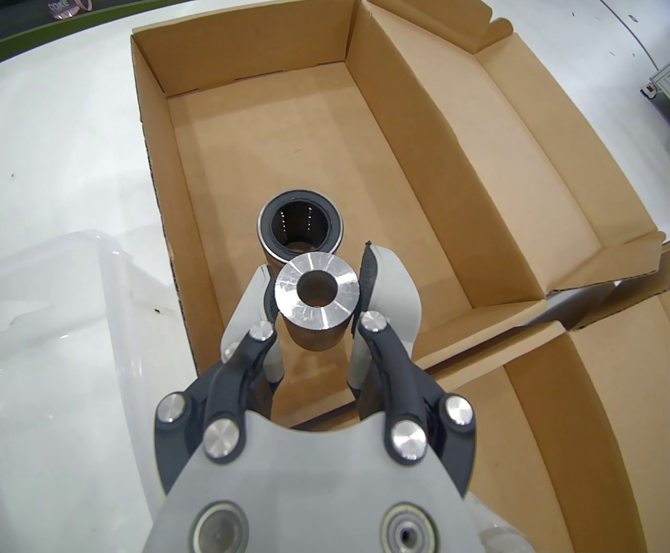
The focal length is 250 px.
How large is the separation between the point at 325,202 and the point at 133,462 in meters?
0.226

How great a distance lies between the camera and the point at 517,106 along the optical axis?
29.2cm

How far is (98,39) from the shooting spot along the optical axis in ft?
0.886

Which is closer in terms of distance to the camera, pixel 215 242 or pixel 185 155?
pixel 215 242

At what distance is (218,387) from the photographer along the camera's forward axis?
2.70 inches

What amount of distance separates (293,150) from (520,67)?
315mm

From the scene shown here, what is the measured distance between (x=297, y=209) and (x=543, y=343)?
17.1 cm

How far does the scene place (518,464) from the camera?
18.1cm

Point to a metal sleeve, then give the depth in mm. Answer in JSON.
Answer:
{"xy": [314, 330], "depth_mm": 103}

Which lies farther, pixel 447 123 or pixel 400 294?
pixel 447 123

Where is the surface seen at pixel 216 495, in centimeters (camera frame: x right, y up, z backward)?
(-2.2, -4.7, -4.7)

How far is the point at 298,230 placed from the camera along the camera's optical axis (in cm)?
18.1

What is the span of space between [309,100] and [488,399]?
0.327 metres

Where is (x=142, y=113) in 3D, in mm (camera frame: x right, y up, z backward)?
(-129, 105, -167)

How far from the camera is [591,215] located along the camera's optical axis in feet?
0.840

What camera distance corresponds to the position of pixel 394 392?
0.067 metres

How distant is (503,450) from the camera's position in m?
0.183
